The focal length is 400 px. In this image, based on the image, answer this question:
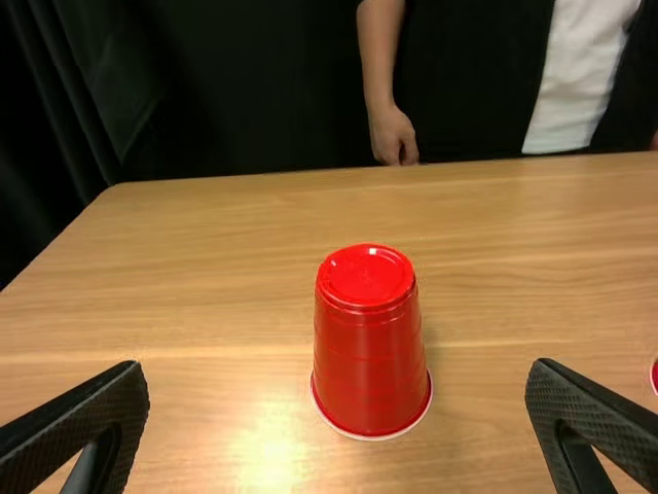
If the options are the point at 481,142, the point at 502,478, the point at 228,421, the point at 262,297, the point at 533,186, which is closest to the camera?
the point at 502,478

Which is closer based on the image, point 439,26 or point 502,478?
point 502,478

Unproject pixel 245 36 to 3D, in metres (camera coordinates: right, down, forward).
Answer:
(-0.129, -0.308, 0.589)

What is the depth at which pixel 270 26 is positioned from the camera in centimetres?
58.0

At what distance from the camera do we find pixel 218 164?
70.7cm

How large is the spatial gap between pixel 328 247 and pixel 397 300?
237mm

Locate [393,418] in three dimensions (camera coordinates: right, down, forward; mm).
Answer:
(42, 119, 275)

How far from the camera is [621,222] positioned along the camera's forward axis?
46.1cm

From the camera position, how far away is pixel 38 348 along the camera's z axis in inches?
14.61

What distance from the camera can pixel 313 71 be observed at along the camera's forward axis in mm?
611

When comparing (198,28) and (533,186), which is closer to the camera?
(533,186)

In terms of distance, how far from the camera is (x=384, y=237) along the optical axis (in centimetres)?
47.4

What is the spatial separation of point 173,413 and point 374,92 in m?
0.49

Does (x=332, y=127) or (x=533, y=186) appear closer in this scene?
(x=533, y=186)

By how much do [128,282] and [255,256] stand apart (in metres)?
0.14

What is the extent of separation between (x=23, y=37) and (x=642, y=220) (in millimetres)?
882

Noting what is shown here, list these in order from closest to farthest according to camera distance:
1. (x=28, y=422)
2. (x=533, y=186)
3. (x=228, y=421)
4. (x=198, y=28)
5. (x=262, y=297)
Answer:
1. (x=28, y=422)
2. (x=228, y=421)
3. (x=262, y=297)
4. (x=533, y=186)
5. (x=198, y=28)

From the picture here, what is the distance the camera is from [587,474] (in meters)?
0.06

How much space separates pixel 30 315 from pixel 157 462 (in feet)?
0.80

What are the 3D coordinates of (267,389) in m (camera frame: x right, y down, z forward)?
(-0.051, 0.115, 0.319)

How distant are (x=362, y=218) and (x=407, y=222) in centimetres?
5.7

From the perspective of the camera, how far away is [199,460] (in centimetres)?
27.6

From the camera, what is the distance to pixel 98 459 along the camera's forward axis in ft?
0.21
